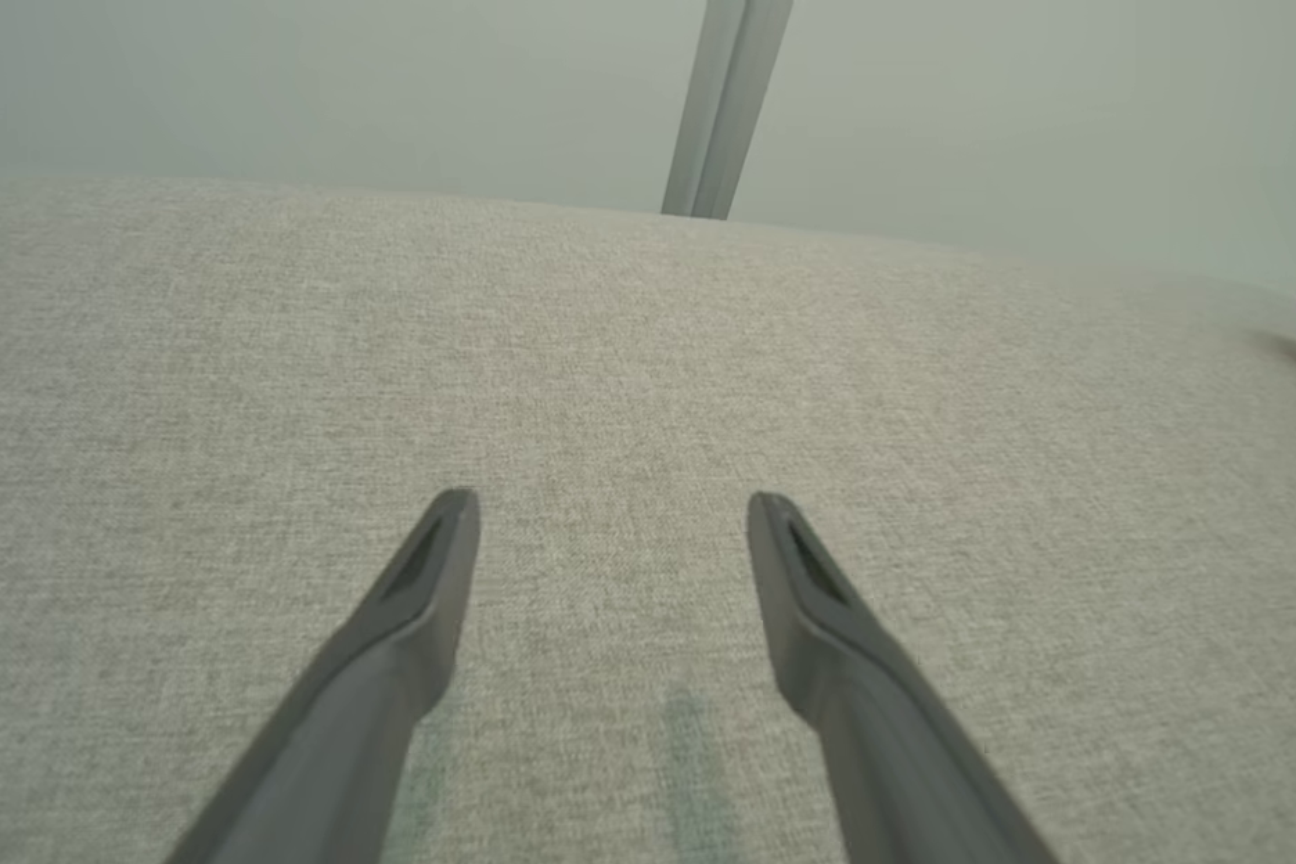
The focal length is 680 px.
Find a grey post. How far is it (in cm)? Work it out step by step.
Position in the image: (724, 111)
Edges: (686, 97), (759, 114)
Span in pixels = √((759 - 686)² + (114 - 97)²) = 75 px
True span ≈ 6.9 cm
Depth = focal length · true span / span in pixels = 680 · 6.9 / 75 = 62.6 cm
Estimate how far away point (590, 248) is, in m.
0.279
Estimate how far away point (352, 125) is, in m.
0.545
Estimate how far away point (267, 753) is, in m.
0.064
